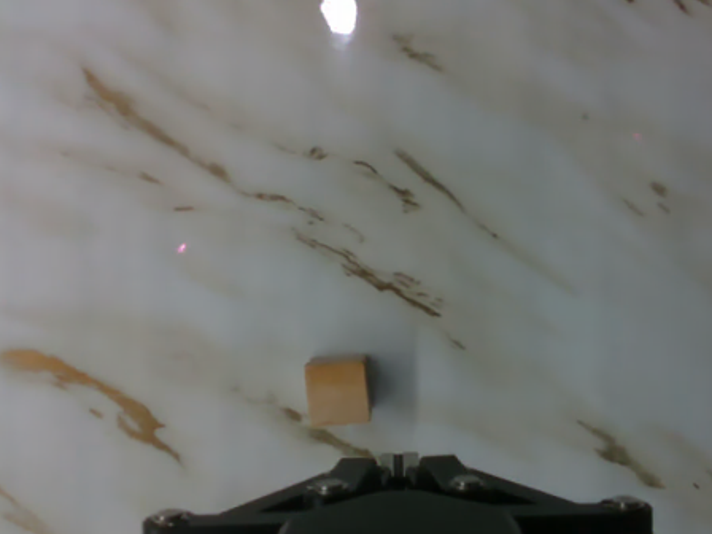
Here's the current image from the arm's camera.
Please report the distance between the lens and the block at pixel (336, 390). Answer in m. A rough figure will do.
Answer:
About 0.35 metres from the camera.
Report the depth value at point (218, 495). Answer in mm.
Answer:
It's roughly 384 millimetres from the lens.
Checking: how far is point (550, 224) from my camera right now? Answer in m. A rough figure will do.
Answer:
Depth: 0.37 metres.
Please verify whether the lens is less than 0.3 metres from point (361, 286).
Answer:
No.
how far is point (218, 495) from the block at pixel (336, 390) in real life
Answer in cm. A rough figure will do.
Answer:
Straight line: 9 centimetres.
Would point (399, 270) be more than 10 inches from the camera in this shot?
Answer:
Yes.
